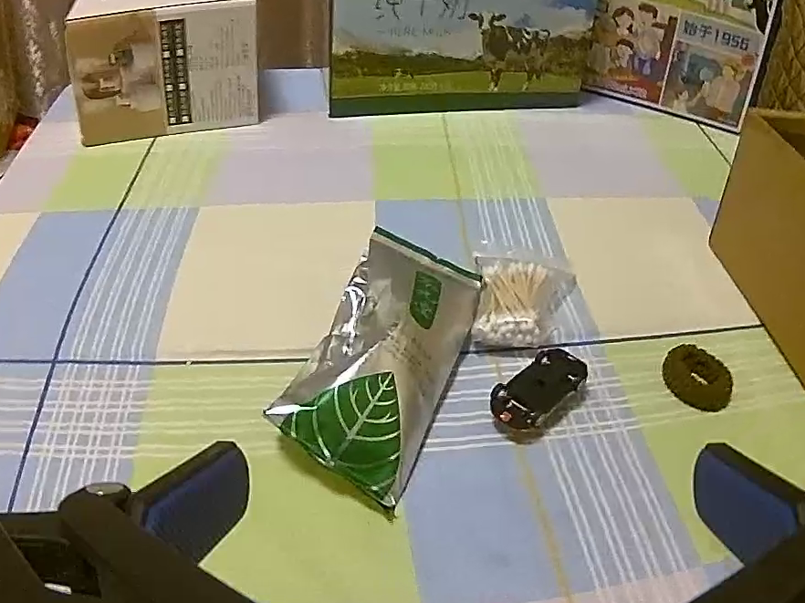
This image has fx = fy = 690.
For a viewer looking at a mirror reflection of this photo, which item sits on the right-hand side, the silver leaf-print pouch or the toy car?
the silver leaf-print pouch
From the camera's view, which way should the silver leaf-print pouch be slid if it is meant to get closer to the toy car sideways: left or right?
right
